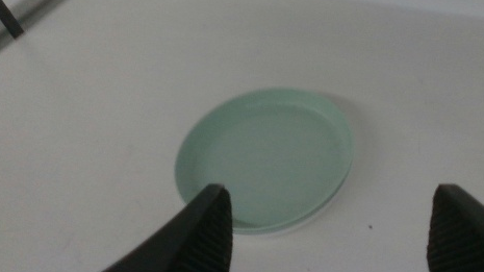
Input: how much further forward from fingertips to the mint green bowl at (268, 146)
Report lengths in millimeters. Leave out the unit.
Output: 361
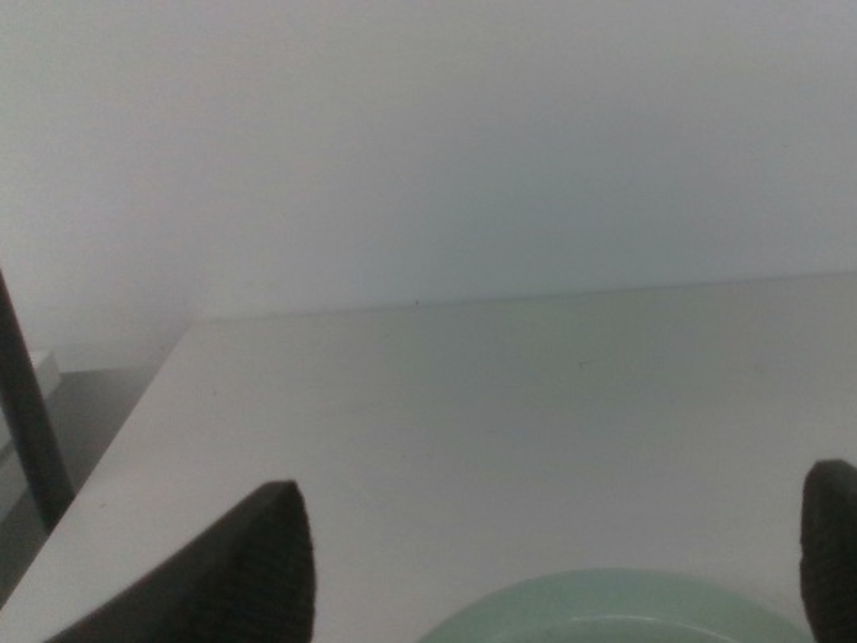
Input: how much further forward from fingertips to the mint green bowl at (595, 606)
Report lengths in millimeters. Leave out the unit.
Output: 182
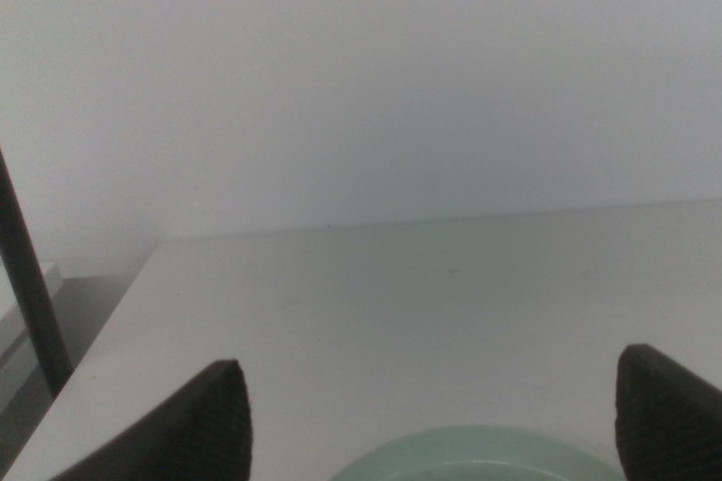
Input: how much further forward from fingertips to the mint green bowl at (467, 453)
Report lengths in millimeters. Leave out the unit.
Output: 182
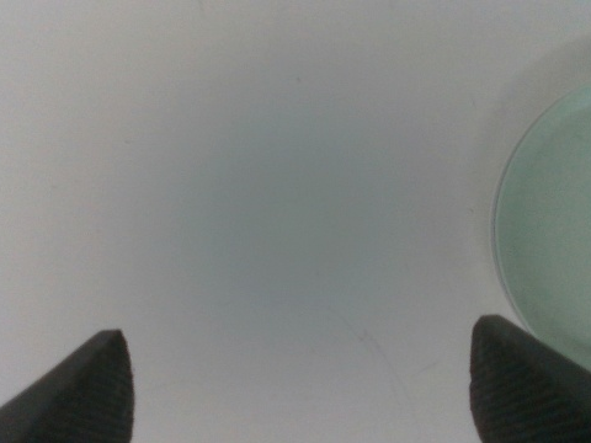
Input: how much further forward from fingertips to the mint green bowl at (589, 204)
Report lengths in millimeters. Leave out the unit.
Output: 217
